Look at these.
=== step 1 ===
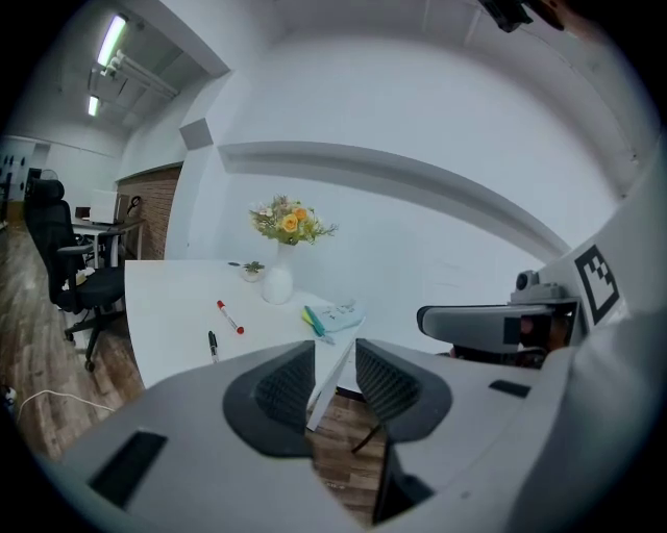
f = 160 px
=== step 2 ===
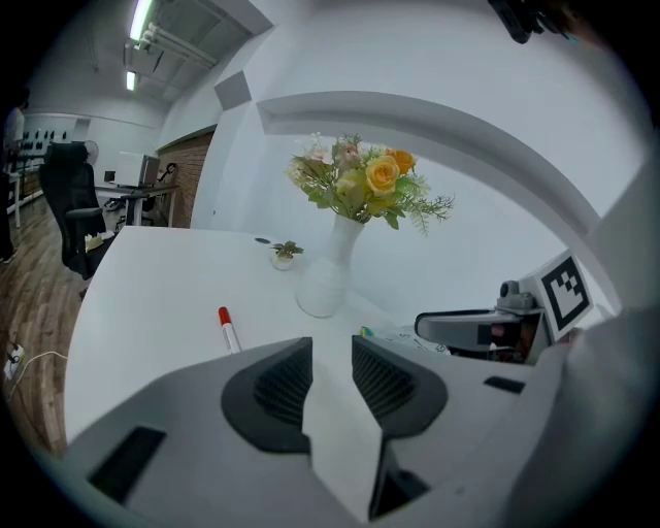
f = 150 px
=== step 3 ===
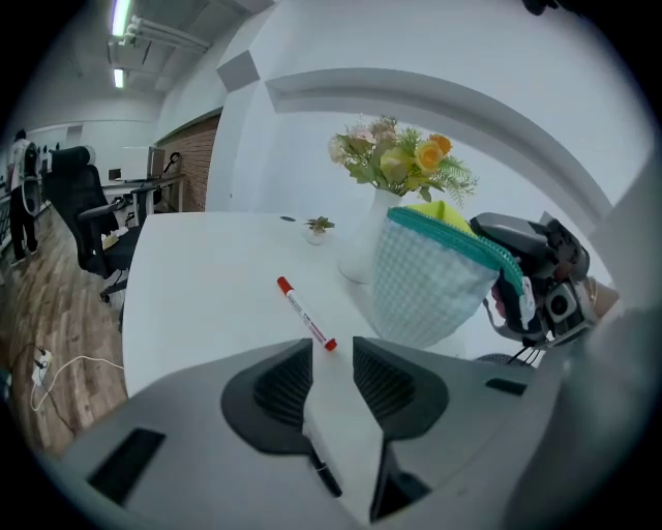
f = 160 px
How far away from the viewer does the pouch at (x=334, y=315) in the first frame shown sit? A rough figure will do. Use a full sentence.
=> In camera coordinates, the pouch at (x=334, y=315) in the first frame shown has a depth of 17in.
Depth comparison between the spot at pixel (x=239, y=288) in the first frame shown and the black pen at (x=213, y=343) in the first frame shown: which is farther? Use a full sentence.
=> Looking at the spot at pixel (x=239, y=288) in the first frame shown and the black pen at (x=213, y=343) in the first frame shown, the one further back is the spot at pixel (x=239, y=288) in the first frame shown.
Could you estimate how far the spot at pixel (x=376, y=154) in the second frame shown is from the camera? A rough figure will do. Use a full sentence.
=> The range from the camera to the spot at pixel (x=376, y=154) in the second frame shown is 9in.
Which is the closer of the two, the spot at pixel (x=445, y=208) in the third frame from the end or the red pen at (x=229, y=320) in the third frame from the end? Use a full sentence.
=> In the comparison between the spot at pixel (x=445, y=208) in the third frame from the end and the red pen at (x=229, y=320) in the third frame from the end, the closer to the camera is the red pen at (x=229, y=320) in the third frame from the end.
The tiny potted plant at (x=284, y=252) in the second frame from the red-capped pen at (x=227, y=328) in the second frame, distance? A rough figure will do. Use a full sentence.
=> The straight-line distance between the tiny potted plant at (x=284, y=252) in the second frame and the red-capped pen at (x=227, y=328) in the second frame is 11in.
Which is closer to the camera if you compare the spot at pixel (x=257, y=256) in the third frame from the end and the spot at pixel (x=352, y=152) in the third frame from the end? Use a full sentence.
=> Of the spot at pixel (x=257, y=256) in the third frame from the end and the spot at pixel (x=352, y=152) in the third frame from the end, the one in front from the camera's view is the spot at pixel (x=352, y=152) in the third frame from the end.
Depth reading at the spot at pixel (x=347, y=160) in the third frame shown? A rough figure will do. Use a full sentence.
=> The image puts the spot at pixel (x=347, y=160) in the third frame shown at a depth of 11in.
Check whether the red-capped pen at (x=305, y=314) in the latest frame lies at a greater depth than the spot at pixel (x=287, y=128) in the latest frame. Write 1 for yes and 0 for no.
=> 0
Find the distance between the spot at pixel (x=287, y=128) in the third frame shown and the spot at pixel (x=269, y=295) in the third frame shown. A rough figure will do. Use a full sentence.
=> The distance separating the spot at pixel (x=287, y=128) in the third frame shown and the spot at pixel (x=269, y=295) in the third frame shown is roughly 41in.
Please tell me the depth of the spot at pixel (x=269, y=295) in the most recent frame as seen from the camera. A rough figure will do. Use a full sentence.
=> The distance between the camera and the spot at pixel (x=269, y=295) in the most recent frame comes out to 9in.
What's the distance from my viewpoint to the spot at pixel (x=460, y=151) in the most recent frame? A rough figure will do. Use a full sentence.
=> Seen from the camera, the spot at pixel (x=460, y=151) in the most recent frame lies at a depth of 17in.
